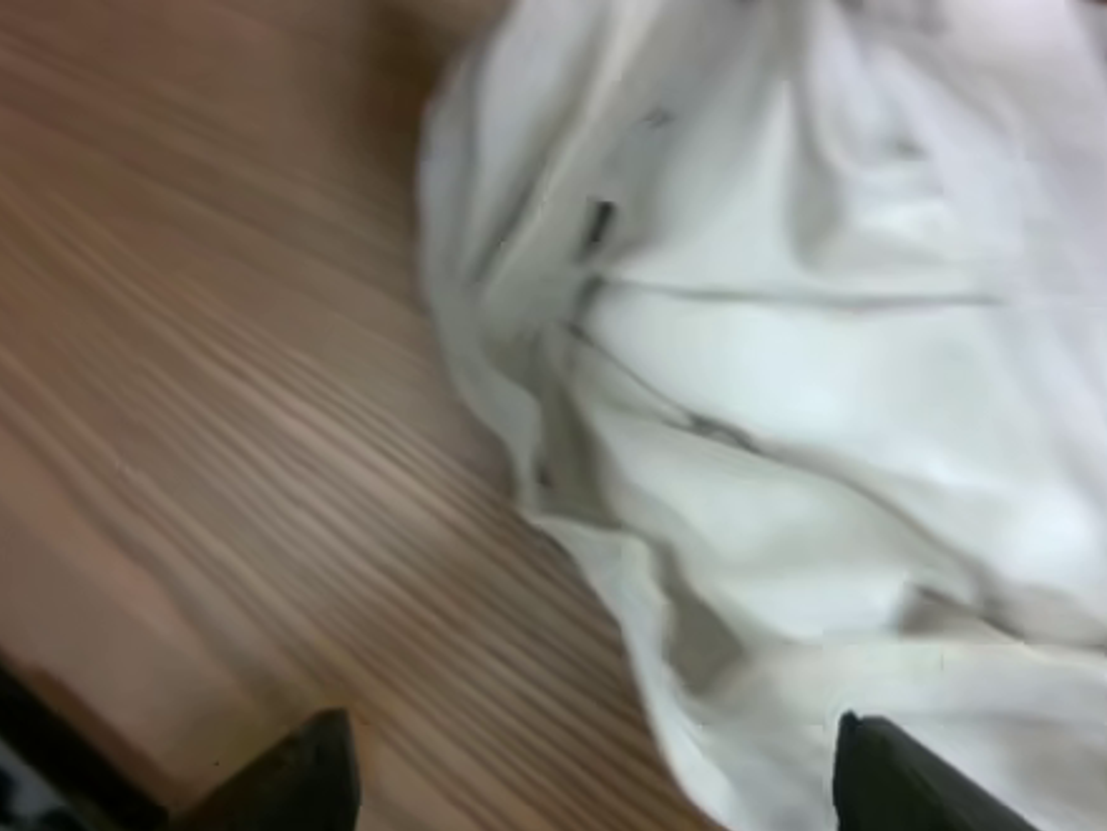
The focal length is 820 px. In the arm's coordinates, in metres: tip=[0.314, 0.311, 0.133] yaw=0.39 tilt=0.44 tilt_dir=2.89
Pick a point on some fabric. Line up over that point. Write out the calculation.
Fabric: pixel (854, 348)
Going straight down, the gripper lands at: (789, 507)
Error right in the image ~ 0.014 m
Error up in the image ~ 0.042 m
Image right, in the arm's axes = (cos(yaw), sin(yaw)) = (cos(0.39), sin(0.39)) = (0.925, 0.380)
Image up, in the arm's axes = (-sin(yaw), cos(yaw)) = (-0.380, 0.925)
Move = error right * image right + error up * image up = 0.014 * (0.925, 0.380) + 0.042 * (-0.380, 0.925) = (-0.003, 0.044) m
Goal = tip + move = (0.314, 0.311) + (-0.003, 0.044) = (0.311, 0.355) m
Distance to move = sqrt((-0.003)**2 + 0.044**2) = 0.044 m
Lined up before the move (within 0.02 m)? 0.044 >= 0.02, so no
